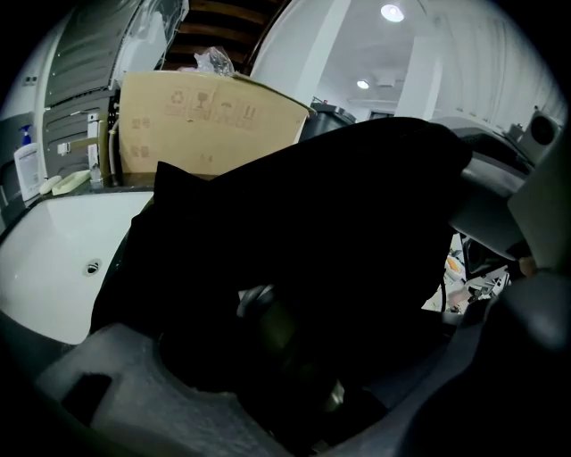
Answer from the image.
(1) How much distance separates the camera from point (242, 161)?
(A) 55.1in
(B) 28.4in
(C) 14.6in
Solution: (C)
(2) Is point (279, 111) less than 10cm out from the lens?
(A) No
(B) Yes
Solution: (A)
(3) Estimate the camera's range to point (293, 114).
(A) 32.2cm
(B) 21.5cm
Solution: (A)
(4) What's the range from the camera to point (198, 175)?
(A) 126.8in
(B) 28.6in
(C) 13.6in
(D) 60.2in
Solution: (C)
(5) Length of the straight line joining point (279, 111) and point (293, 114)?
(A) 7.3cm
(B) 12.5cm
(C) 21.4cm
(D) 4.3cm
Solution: (D)
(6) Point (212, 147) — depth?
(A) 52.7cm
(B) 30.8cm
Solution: (B)
